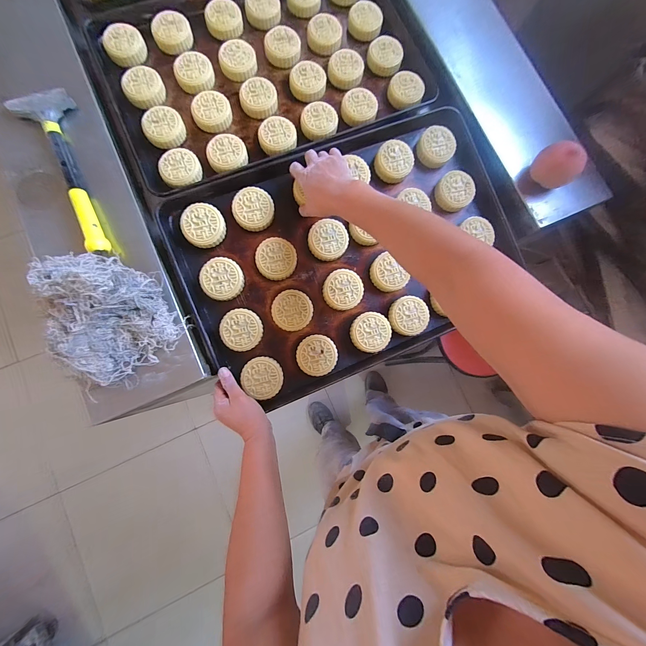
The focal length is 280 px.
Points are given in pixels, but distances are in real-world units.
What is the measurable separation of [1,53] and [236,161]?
17.89 inches

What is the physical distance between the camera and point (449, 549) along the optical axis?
226mm

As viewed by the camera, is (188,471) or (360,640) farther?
(188,471)

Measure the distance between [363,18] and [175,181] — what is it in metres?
0.52

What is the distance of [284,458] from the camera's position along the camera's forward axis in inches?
48.22

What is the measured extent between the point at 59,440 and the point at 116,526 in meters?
0.62

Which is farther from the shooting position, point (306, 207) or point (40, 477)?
point (40, 477)

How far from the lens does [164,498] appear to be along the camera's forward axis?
1.43 m

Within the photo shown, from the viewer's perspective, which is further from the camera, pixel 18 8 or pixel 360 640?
pixel 18 8

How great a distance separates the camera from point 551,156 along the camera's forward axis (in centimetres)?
48.3

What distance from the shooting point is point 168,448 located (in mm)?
1486

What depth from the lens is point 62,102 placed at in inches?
19.06

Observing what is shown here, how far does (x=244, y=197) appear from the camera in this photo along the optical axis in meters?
0.49

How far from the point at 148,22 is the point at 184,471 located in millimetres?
1741

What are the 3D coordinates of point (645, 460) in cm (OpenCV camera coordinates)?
(16.4, 7.0, 14.2)

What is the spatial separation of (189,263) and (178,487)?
1.48m

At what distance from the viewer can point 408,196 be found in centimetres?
52.4

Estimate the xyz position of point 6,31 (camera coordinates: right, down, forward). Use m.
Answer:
(-0.574, -0.529, 0.508)

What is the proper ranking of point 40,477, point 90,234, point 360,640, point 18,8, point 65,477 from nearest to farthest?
point 360,640
point 90,234
point 18,8
point 65,477
point 40,477

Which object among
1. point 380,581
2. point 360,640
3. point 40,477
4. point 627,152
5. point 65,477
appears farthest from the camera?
point 40,477

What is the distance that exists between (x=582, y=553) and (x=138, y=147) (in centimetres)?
76.5

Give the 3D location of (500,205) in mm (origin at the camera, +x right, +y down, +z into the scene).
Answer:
(341, -227, 538)

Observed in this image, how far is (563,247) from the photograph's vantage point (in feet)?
2.46
